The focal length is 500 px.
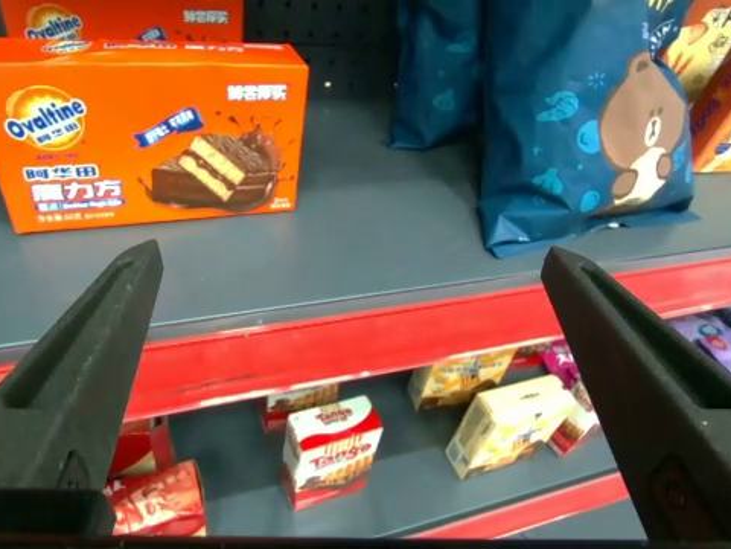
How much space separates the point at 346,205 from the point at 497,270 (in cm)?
11.5

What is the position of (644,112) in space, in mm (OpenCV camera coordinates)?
(178, -104, 334)

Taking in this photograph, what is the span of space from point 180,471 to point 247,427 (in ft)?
0.528

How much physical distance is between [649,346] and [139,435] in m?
0.542

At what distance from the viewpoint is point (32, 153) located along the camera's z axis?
0.259 meters

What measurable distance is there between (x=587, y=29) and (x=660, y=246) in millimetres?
166

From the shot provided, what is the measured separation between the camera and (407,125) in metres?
0.442

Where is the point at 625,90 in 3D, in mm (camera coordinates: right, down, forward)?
(162, -115, 325)

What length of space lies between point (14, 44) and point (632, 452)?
320mm

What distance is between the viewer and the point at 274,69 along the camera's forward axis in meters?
0.278

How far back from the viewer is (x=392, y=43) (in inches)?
20.34

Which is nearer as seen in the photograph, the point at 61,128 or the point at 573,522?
the point at 61,128

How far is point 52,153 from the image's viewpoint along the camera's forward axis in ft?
0.863

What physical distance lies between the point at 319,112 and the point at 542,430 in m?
0.472

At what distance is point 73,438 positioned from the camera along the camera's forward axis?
2.88 inches

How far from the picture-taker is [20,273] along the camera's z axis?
0.261 metres

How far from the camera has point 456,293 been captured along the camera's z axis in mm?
316

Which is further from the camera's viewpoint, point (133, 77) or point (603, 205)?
point (603, 205)

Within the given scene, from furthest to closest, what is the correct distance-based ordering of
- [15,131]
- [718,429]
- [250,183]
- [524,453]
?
[524,453] → [250,183] → [15,131] → [718,429]

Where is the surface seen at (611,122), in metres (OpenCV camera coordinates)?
(0.155, -0.097, 0.330)

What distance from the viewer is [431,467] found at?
0.671 m

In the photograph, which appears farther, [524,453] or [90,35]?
[524,453]

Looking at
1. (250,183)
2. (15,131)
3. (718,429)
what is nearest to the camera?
(718,429)
